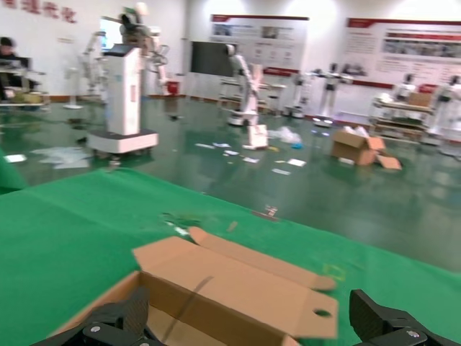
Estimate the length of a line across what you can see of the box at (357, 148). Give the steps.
Physical span ~ 35.5 cm
Opposite edges: (354, 162), (360, 136)
Apparent span = sqrt((360 - 354)**2 + (162 - 136)**2) = 27 px
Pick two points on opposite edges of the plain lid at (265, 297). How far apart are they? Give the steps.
Physical span ~ 32.1 cm
Opposite edges: (141, 247), (337, 327)
Apparent span = sqrt((337 - 141)**2 + (327 - 247)**2) = 212 px
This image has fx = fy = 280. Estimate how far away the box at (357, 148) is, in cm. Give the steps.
Depth = focal length * physical span / apparent span = 280 * 35.5 / 27 = 368.1 cm
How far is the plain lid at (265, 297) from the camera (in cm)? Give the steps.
Depth = focal length * physical span / apparent span = 280 * 32.1 / 212 = 42.4 cm
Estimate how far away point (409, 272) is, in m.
0.563
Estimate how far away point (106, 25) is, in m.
5.281
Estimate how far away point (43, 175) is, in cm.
243.9
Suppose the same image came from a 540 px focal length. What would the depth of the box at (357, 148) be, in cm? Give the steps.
Depth = focal length * physical span / apparent span = 540 * 35.5 / 27 = 710.0 cm
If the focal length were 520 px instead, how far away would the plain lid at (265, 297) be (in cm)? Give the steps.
Depth = focal length * physical span / apparent span = 520 * 32.1 / 212 = 78.7 cm
